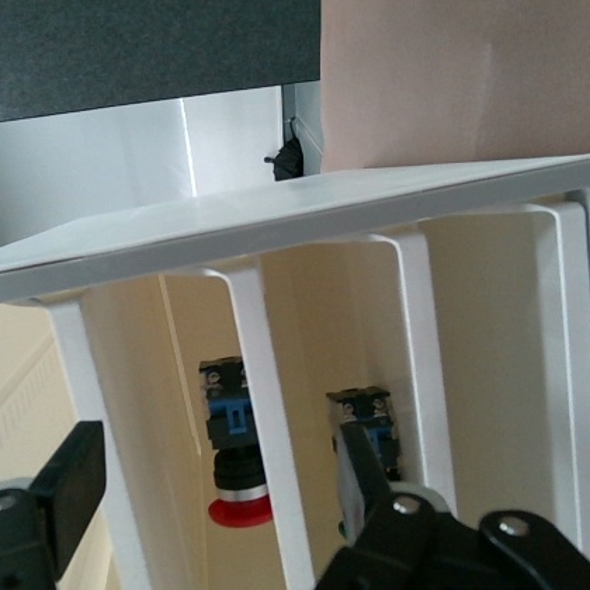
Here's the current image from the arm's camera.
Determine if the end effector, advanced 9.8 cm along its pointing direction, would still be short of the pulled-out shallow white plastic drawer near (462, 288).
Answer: yes
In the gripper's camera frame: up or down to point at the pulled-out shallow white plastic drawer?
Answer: up
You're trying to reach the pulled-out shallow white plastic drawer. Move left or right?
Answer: right
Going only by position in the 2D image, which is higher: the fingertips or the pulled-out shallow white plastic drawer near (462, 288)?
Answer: the pulled-out shallow white plastic drawer near (462, 288)
